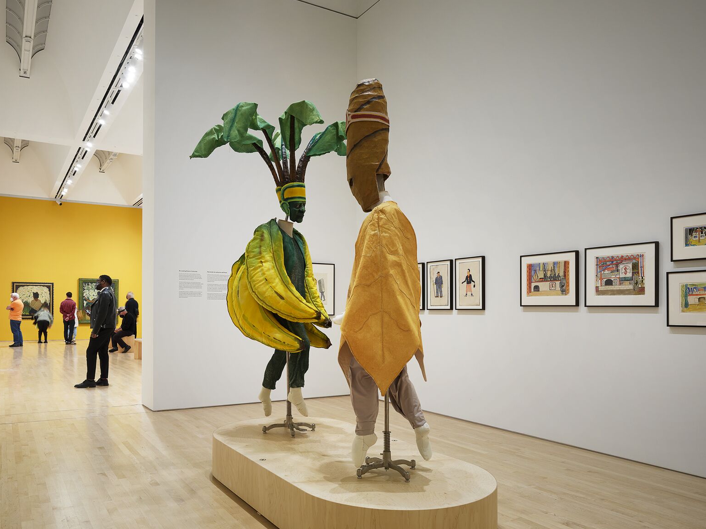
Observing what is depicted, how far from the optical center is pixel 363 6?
945 centimetres

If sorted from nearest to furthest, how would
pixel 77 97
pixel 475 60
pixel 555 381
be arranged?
pixel 555 381 < pixel 475 60 < pixel 77 97

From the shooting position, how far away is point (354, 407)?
11.2ft

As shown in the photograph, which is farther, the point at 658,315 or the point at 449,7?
the point at 449,7

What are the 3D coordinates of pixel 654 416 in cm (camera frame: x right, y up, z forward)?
(259, -132, 500)

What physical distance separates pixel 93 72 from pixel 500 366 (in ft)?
32.6

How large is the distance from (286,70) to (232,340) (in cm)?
412

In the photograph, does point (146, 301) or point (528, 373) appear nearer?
point (528, 373)

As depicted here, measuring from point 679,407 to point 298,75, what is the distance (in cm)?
675

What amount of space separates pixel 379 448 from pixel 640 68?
159 inches

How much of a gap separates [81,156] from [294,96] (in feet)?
30.6

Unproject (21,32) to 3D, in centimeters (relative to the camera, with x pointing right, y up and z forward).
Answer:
(-670, 468, 1172)

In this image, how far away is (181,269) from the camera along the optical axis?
296 inches

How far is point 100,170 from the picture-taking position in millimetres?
20477

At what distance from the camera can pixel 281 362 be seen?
4.80 meters

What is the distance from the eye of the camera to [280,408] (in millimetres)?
7159

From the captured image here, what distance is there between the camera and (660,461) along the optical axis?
493 cm

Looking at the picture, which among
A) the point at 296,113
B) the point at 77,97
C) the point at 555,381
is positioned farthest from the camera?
the point at 77,97

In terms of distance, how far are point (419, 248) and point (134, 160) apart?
15.7 meters

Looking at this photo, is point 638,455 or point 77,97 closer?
point 638,455

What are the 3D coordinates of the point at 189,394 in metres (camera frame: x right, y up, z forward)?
(-2.14, -1.70, 7.47)

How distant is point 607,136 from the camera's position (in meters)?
5.55

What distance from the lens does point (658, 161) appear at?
201 inches
